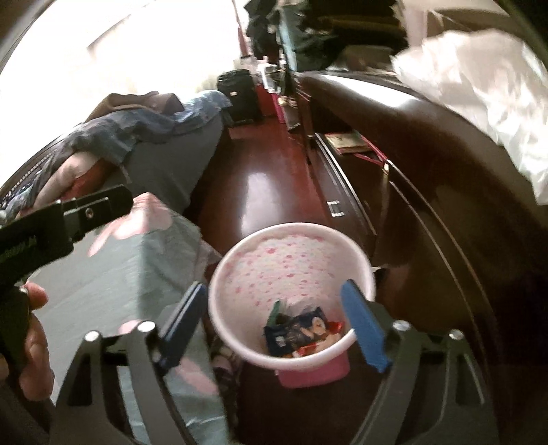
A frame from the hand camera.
farthest of the spot at pixel (95, 256) and the dark blue snack packet seen at (294, 333)	The dark blue snack packet seen at (294, 333)
camera depth of the spot at pixel (332, 283)	0.38 meters
the spot at pixel (163, 359)/the spot at pixel (162, 72) closer to camera	The spot at pixel (163, 359)
the spot at pixel (240, 66) z-depth	2.20 meters
viewer distance to the spot at pixel (294, 401)	0.40 meters
